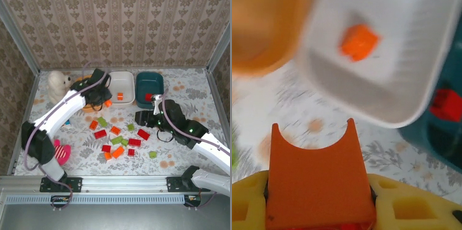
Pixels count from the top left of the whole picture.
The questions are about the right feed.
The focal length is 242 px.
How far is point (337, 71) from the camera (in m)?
0.30
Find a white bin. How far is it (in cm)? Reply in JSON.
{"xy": [412, 17], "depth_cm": 32.6}
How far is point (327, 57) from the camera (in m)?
0.29
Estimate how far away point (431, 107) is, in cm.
34.4
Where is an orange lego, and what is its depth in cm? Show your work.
Pixel: (319, 177)
Opposite edges: (268, 182), (368, 182)
Apparent size = 368 - 268 = 100 px
Physical size: about 3.1 cm
Depth = focal length * physical size / apparent size = 242 * 3.1 / 100 = 7.5 cm
